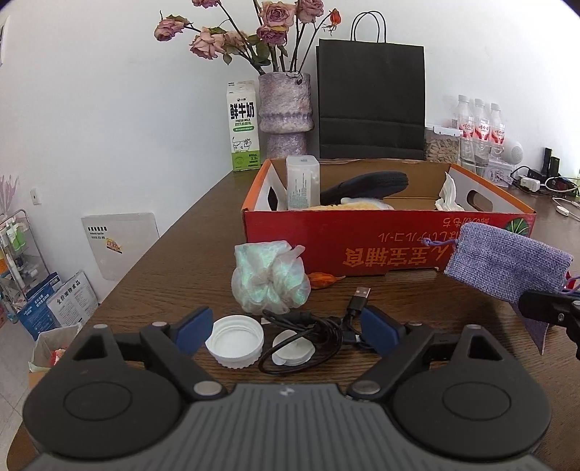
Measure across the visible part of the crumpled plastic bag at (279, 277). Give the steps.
True size ~ 5.6 cm
Opposite edges: (231, 281), (306, 275)
Apparent size = sqrt((306 - 231)**2 + (281 - 275)**2) = 75 px
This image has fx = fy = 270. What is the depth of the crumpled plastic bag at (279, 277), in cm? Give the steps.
Distance = focal length * true size / apparent size = 270 * 5.6 / 75 = 20.2 cm
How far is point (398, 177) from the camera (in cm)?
30.3
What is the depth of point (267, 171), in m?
0.374
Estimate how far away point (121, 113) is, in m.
0.713
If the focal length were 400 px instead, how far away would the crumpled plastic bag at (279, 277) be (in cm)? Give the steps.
Distance = focal length * true size / apparent size = 400 * 5.6 / 75 = 29.9 cm
